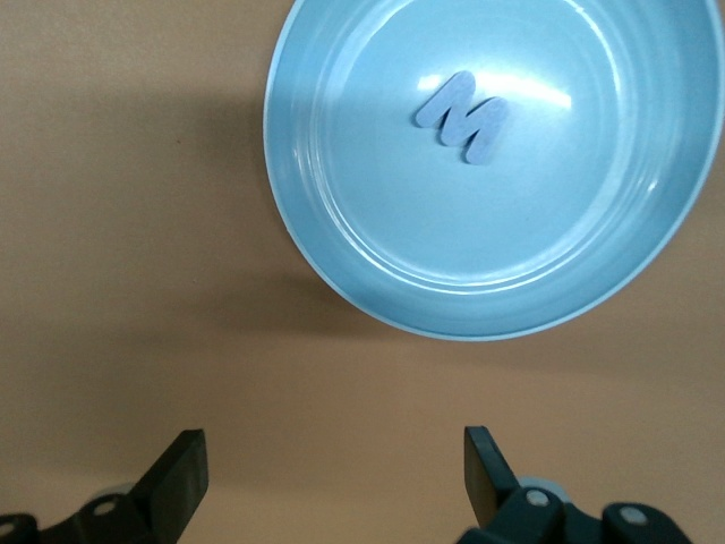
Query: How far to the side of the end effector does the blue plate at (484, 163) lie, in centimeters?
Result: right by 7.0 cm
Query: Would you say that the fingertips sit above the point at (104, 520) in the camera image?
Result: yes
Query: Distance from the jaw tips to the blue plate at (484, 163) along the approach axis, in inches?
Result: 2.5 in
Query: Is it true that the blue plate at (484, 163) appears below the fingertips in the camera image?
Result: no
